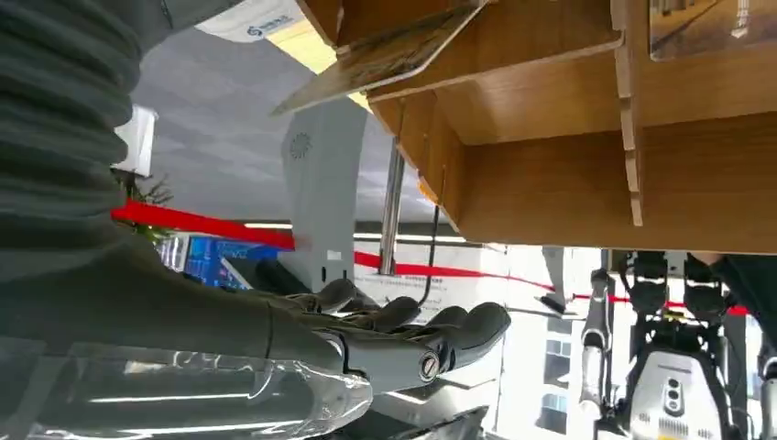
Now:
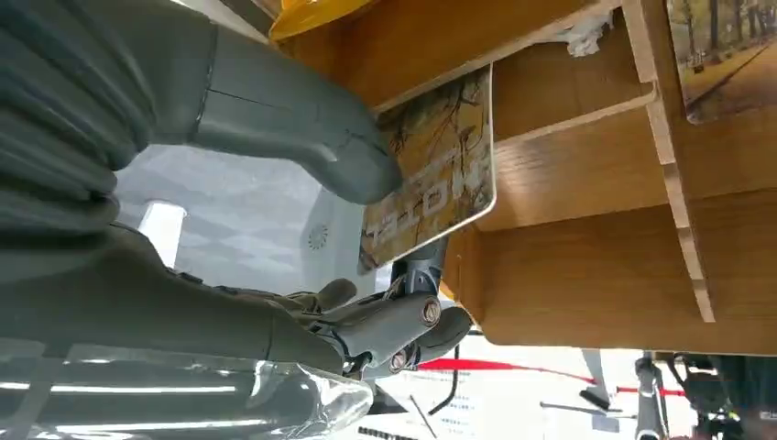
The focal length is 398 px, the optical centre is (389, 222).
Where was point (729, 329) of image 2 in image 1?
[655, 231]
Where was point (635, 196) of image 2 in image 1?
[599, 120]
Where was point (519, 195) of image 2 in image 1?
[500, 114]
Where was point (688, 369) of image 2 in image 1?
[636, 279]
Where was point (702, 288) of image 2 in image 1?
[637, 198]
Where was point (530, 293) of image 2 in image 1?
[502, 201]
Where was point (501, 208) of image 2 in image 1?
[482, 122]
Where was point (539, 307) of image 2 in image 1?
[508, 213]
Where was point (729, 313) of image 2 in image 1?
[657, 219]
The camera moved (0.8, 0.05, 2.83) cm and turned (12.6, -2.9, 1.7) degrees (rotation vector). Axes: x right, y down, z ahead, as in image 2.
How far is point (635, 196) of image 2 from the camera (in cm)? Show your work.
Same point in image 1: (599, 120)
Lens distortion: small
Corrected for the turn = (599, 120) rotated by (-12.6, 2.9, -1.7) degrees = (616, 202)
Shift in x = 616 − 635 = -19 px
Pixels from centre = 616 − 389 = 227 px
Depth = (focal length × move right − pixels from centre × move ahead) / shift = (398 × 0.8 − 227 × 2.83) / (-19) = (318.4 − 642.41) / (-19) = -324.01 / (-19) = 17.1 cm
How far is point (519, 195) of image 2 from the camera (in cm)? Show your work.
Same point in image 1: (500, 114)
Lens distortion: small
Corrected for the turn = (500, 114) rotated by (-12.6, 2.9, -1.7) degrees = (516, 200)
Shift in y = 200 − 195 = 5 px, too small to triangulate
Estimated depth ≈ 19.4 cm
